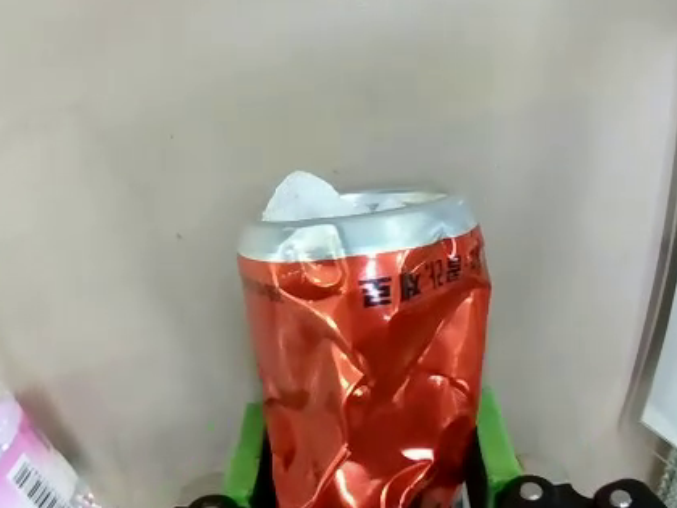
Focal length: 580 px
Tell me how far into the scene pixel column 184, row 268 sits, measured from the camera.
153 millimeters
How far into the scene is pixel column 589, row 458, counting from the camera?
167 millimeters
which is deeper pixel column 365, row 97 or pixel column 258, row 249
pixel column 365, row 97
